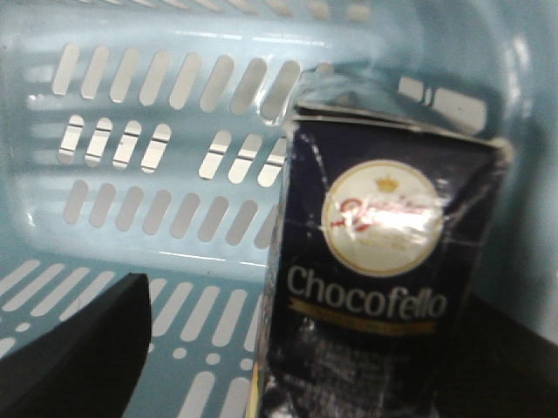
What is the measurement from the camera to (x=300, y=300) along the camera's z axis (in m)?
0.08

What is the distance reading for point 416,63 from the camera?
19.6cm

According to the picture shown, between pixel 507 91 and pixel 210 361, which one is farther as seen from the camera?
pixel 210 361

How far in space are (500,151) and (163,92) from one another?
0.647 ft

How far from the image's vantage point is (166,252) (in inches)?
10.59

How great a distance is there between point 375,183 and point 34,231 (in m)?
0.27

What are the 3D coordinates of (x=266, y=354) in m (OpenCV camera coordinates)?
(-0.002, 0.033, 0.090)

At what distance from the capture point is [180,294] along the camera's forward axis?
0.25m

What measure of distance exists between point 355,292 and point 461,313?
25mm

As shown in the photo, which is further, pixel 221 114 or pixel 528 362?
pixel 221 114

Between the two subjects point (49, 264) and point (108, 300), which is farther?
point (49, 264)

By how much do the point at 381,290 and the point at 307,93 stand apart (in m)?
0.13

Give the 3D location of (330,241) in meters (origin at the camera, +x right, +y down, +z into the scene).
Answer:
(0.010, 0.009, 0.080)

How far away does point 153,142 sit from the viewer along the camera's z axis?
24.9cm

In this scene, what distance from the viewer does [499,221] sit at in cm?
10.8

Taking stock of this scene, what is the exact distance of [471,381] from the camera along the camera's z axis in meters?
0.09

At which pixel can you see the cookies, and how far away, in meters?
(383, 287), 0.080 meters

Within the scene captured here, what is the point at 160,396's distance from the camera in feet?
0.64
